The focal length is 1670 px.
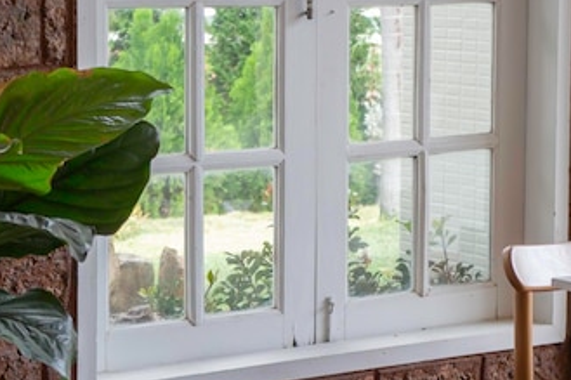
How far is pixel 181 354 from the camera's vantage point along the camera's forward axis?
11.4ft

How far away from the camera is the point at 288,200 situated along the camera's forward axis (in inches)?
141

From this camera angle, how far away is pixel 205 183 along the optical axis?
3.50 metres

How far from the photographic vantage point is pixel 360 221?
3744 mm

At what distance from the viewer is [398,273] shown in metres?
3.81

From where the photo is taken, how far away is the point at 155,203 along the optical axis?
3.44 m

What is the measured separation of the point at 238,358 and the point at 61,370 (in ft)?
3.61

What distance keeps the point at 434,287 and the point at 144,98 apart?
1551 mm

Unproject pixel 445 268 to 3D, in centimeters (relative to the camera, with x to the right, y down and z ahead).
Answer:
(37, 18, 389)

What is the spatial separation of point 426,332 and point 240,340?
1.62ft

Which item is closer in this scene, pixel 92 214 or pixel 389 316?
pixel 92 214

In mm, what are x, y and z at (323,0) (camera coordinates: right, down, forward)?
(83, -409, 3609)

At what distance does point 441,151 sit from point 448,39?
0.26 meters

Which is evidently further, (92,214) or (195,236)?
(195,236)

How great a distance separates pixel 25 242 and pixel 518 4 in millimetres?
1761

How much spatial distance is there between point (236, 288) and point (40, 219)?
120 cm

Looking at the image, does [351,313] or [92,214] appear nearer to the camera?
[92,214]

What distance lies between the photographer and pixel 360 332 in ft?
12.3

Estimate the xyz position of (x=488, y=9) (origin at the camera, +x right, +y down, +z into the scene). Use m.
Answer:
(0.47, -0.42, 3.89)

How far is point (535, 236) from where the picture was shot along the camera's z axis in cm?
394

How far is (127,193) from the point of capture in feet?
8.50
